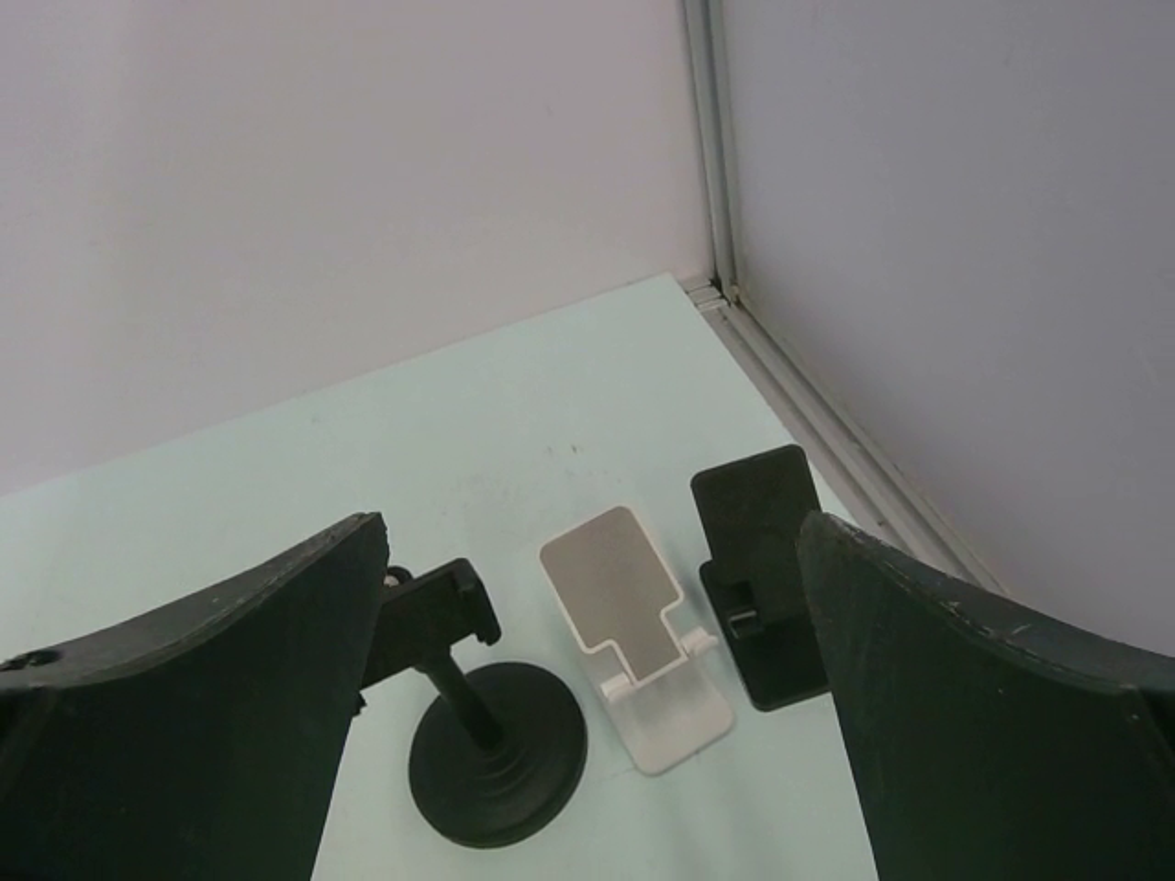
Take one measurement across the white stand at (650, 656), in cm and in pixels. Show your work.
Physical size ≈ 14.9 cm
Edges: (583, 526), (698, 747)
Size in pixels = √((698 − 583)² + (747 − 526)²) = 249 px
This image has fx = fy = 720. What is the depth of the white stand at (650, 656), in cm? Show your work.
Depth = focal length × physical size ÷ size in pixels = 720 × 14.9 ÷ 249 = 43.1 cm
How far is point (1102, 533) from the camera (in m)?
0.40
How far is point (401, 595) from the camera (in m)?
0.30
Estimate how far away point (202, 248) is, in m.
0.68
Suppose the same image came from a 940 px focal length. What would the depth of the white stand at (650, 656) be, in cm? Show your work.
Depth = focal length × physical size ÷ size in pixels = 940 × 14.9 ÷ 249 = 56.2 cm
